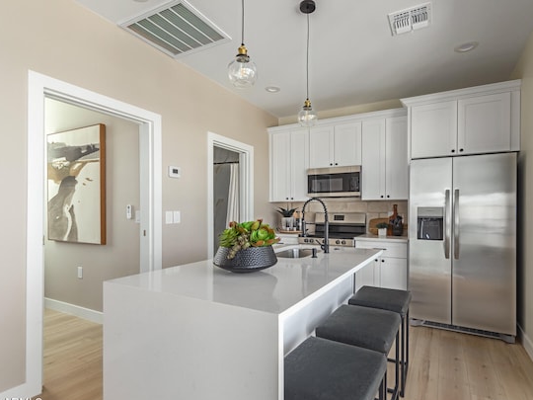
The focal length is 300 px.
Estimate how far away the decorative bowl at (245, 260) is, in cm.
147.9
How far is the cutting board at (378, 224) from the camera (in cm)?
422.1
